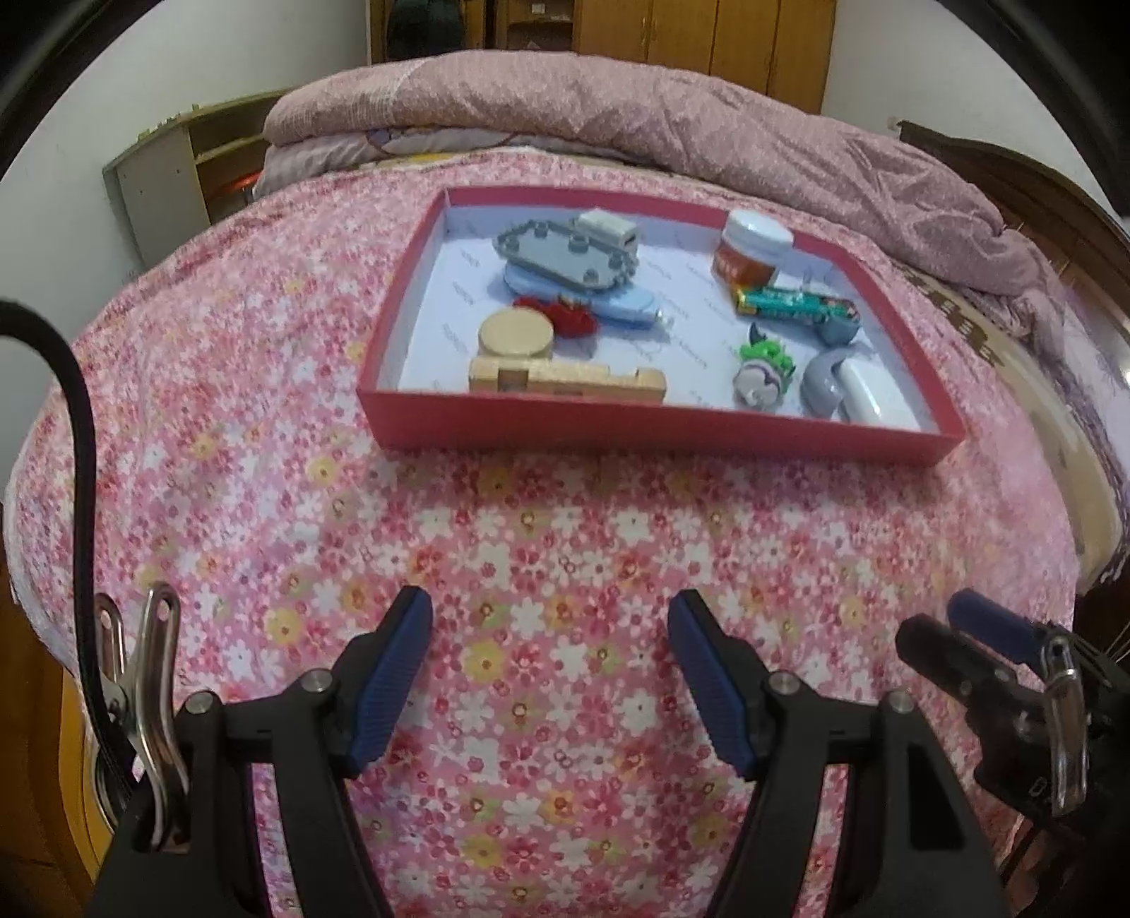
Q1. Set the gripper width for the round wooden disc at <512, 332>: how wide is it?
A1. About 30mm

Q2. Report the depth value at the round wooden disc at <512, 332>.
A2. About 167mm

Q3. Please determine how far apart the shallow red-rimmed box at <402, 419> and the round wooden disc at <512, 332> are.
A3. About 61mm

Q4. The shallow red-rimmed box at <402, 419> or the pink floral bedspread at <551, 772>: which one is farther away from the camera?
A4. The shallow red-rimmed box

